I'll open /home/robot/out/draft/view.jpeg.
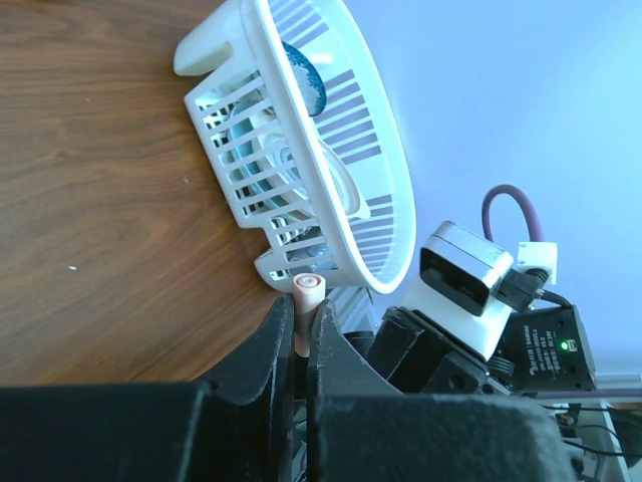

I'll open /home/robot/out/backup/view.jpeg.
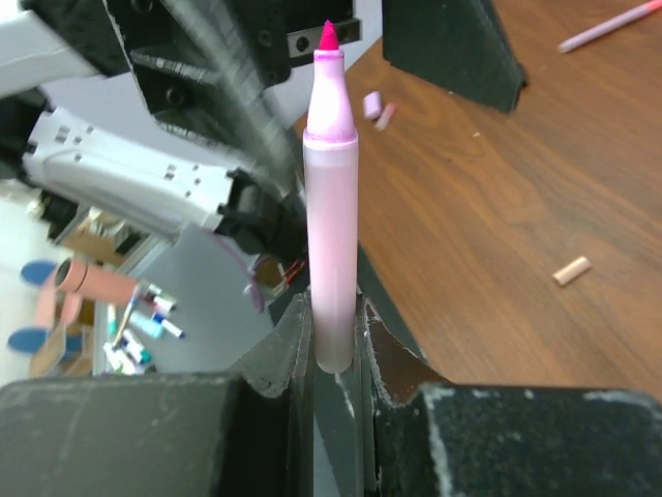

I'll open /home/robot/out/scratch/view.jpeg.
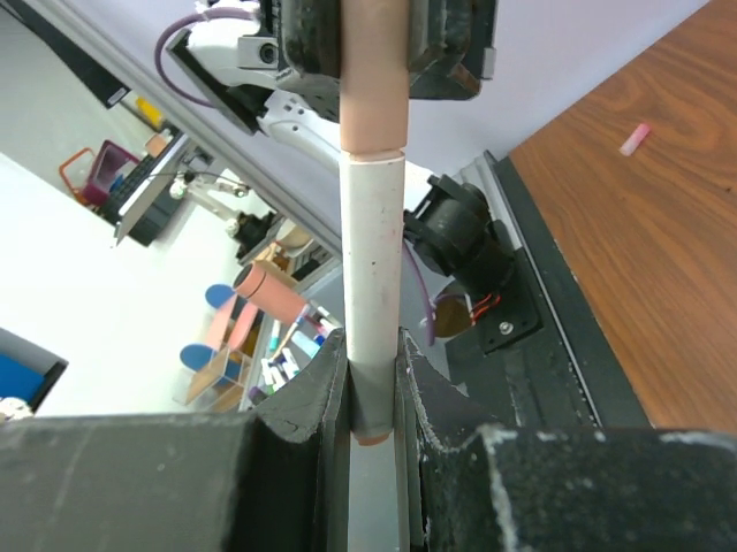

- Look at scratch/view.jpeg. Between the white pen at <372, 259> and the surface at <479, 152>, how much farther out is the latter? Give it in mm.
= 654
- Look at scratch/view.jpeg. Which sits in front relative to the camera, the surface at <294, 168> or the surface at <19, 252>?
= surface at <294, 168>
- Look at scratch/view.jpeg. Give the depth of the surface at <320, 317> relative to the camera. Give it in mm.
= 800
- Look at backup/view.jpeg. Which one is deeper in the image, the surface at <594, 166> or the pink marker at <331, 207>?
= surface at <594, 166>
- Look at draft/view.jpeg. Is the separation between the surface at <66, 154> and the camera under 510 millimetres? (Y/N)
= Y
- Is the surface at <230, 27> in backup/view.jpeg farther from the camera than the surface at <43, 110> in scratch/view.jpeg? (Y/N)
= N
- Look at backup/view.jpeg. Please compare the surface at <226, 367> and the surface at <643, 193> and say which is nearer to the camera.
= surface at <643, 193>
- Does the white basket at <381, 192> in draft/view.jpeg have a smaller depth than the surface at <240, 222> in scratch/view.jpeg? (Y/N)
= Y
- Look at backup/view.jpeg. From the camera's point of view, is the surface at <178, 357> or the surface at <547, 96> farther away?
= surface at <178, 357>
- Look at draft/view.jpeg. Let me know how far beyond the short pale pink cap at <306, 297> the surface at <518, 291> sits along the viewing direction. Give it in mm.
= 60
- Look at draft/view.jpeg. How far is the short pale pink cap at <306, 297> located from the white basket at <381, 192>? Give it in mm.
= 557
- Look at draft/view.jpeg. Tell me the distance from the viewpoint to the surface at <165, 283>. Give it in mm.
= 392
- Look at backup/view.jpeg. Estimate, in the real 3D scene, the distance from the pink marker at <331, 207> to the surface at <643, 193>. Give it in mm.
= 368
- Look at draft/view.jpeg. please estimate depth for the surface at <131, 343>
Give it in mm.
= 348
